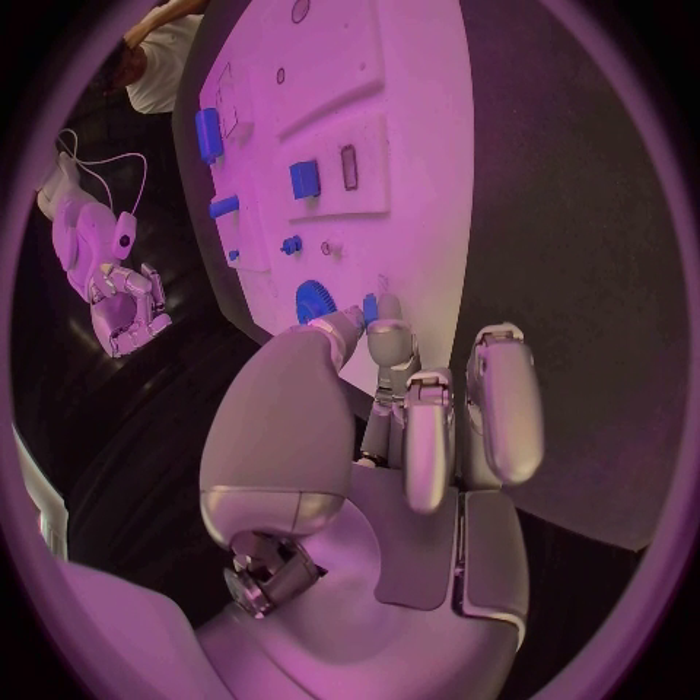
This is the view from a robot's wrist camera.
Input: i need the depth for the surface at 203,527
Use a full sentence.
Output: The surface at 203,527 is at a depth of 38.5 cm.
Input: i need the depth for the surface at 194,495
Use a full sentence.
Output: The surface at 194,495 is at a depth of 43.8 cm.
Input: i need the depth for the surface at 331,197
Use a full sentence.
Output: The surface at 331,197 is at a depth of 13.6 cm.
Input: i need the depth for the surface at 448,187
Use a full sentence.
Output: The surface at 448,187 is at a depth of 9.4 cm.
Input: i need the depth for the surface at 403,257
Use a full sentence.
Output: The surface at 403,257 is at a depth of 13.5 cm.
